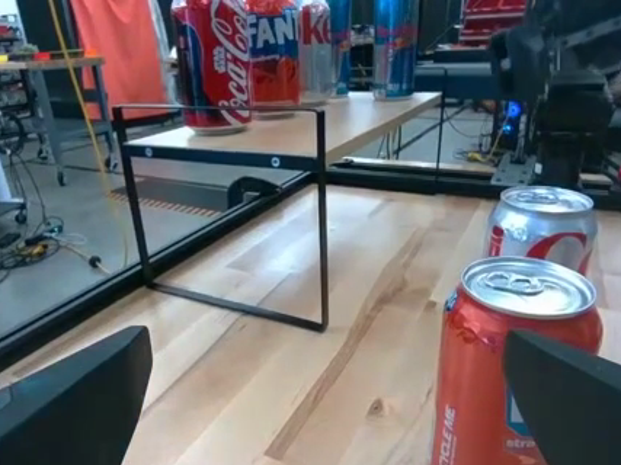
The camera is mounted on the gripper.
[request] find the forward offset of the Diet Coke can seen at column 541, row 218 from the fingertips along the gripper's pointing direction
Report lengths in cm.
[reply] About 18.2 cm.
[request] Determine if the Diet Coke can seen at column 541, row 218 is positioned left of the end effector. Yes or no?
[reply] no
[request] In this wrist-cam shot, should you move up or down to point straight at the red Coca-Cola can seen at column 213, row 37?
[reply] Up, in the camera frame.
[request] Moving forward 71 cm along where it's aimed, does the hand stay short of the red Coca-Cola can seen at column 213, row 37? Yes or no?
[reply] no
